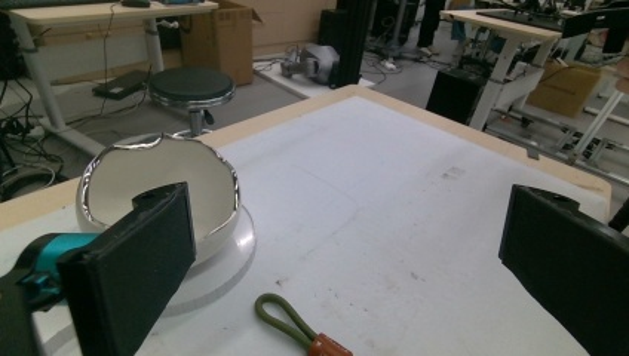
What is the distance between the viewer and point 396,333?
29.2 centimetres

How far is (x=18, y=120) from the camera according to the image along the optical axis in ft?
5.131

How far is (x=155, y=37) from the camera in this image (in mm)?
1818

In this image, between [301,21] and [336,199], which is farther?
[301,21]

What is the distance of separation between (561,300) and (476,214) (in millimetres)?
411

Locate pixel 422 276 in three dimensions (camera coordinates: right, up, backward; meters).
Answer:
(0.116, -0.107, -0.347)

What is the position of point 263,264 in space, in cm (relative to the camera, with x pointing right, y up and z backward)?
(-5.4, -9.1, -33.7)

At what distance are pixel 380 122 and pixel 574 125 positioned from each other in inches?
104.53

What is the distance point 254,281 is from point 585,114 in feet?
11.046

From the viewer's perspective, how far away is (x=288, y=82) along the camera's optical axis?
2585mm

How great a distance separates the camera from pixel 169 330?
0.888 feet

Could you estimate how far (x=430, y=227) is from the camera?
1.359 ft

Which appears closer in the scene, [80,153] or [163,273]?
[163,273]

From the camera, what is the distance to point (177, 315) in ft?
0.923

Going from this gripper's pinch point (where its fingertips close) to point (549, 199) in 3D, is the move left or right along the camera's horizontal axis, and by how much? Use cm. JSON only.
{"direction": "right", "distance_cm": 4.7}

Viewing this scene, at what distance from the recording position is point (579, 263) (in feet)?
0.222

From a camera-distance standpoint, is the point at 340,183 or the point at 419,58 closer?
the point at 340,183

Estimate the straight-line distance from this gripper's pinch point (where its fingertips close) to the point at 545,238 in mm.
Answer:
59

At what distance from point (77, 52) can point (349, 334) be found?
2050 mm

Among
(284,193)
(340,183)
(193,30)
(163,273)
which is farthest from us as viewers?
(193,30)

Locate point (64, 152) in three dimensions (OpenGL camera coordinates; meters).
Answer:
(-1.176, 0.123, -1.500)

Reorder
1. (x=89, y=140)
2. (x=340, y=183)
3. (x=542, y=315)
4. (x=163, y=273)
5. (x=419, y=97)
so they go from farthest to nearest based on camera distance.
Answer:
(x=419, y=97), (x=89, y=140), (x=340, y=183), (x=542, y=315), (x=163, y=273)

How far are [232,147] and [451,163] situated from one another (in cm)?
37.0

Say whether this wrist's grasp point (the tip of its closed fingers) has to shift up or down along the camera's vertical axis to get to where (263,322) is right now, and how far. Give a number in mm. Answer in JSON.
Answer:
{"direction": "down", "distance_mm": 121}

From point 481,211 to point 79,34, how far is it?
2.048 m

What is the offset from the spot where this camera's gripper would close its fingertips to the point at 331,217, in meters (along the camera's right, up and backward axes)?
(0.012, -0.042, -0.295)

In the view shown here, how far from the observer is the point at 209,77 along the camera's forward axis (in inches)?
51.72
